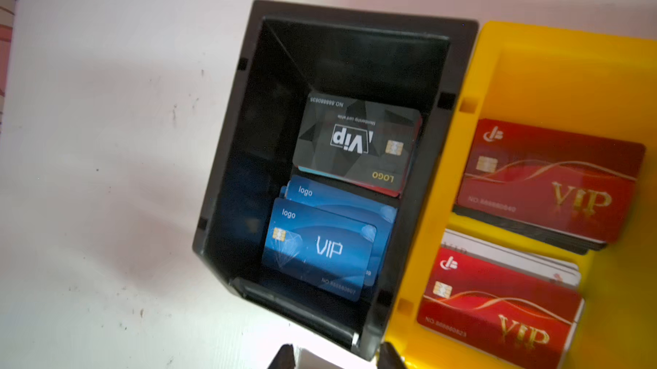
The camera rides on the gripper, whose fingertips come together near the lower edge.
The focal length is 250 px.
Give the along-axis distance from the fingertip plane to the yellow plastic bin at pixel (529,76).
2.5 inches
Say whether the arm needs to shift left or right to align with the black Vip card at pixel (355,140).
Right
sideways + vertical offset from gripper axis to the yellow plastic bin at pixel (529,76)
3.5 inches to the right / 3.6 inches up
Tell me which way, left or right, the TCP should go for the black plastic bin at pixel (242,151).
Left
